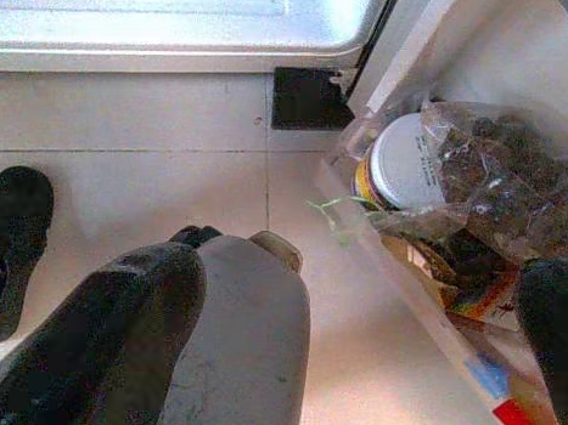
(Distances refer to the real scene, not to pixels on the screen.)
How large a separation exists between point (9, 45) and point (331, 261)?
392 millimetres

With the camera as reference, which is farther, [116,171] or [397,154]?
[116,171]

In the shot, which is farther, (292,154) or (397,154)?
(292,154)

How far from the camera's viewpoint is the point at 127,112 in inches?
22.86

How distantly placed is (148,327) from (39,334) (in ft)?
0.048

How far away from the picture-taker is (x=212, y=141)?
580 mm

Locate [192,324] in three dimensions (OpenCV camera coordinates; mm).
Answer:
(-19, 23, 102)

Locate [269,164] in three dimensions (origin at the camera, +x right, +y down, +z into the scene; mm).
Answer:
(-16, -55, 577)

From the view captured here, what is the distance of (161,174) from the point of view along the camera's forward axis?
22.81 inches

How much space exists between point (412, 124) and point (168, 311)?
287 mm

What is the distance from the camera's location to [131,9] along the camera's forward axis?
478mm

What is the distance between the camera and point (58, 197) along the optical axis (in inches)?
22.69

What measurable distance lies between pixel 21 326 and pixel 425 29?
0.517 m

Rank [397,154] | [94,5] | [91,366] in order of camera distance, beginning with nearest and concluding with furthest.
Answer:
[91,366]
[397,154]
[94,5]

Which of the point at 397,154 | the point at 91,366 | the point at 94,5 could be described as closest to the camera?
the point at 91,366

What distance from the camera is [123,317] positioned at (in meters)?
0.069

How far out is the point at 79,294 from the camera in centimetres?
7.3

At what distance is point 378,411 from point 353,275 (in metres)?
0.159

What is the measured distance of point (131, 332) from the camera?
2.72 inches

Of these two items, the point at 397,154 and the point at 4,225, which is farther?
the point at 4,225

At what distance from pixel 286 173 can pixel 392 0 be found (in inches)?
8.86

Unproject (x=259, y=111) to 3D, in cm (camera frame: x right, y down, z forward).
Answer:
(-2.7, -11.7, 57.8)

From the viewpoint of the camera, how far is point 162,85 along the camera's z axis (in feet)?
1.904
